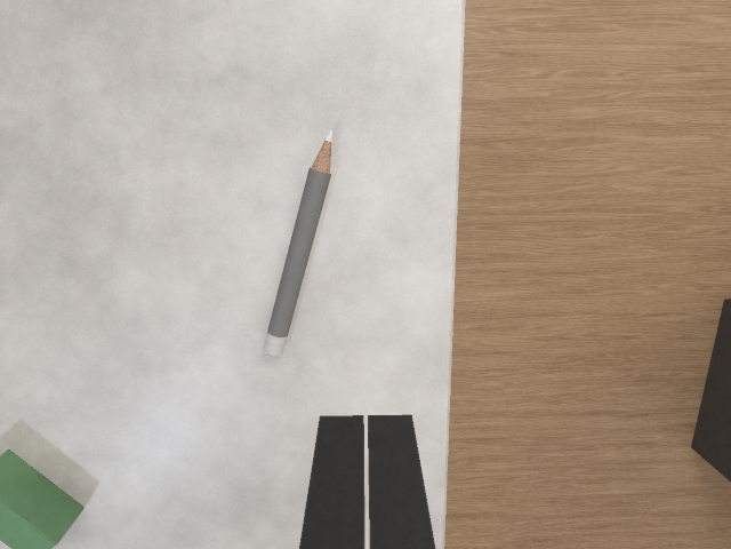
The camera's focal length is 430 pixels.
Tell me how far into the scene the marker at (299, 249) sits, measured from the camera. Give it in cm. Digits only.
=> 22.3
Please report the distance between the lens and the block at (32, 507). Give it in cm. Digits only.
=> 25.2
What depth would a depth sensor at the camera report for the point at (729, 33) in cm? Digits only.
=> 79.7
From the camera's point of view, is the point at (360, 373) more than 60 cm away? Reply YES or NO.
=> NO
